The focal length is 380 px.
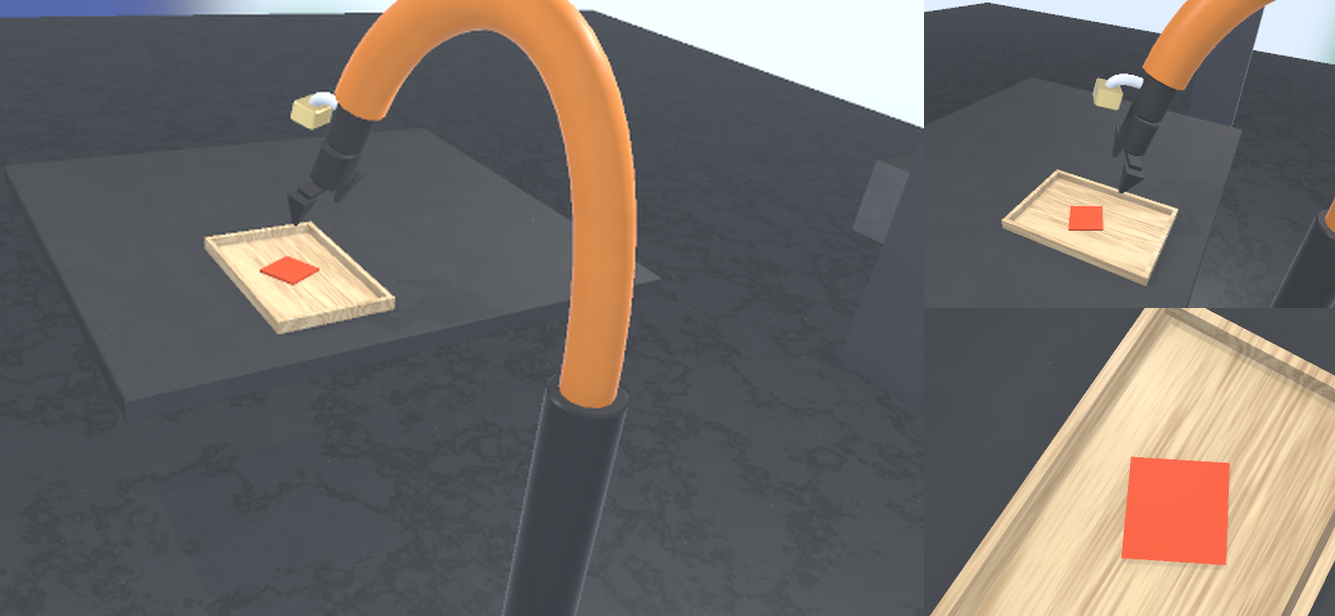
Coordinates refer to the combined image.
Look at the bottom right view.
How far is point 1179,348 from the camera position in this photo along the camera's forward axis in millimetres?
224

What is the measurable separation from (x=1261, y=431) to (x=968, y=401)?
0.172 metres

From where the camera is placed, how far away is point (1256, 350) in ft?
0.678

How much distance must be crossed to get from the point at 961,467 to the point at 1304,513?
193 millimetres

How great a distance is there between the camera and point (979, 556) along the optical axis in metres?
0.197

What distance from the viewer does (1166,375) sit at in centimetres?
22.1

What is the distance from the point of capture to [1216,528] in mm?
193

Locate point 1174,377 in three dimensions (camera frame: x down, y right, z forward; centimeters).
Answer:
(-4.9, 2.7, 22.0)

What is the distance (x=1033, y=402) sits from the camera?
0.231 metres

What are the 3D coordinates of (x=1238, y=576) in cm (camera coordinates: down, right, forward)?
(5.9, 5.6, 19.0)

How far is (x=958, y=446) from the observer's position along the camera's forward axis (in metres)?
0.230

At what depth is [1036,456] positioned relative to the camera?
0.223 metres

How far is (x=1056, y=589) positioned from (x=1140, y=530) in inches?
2.07
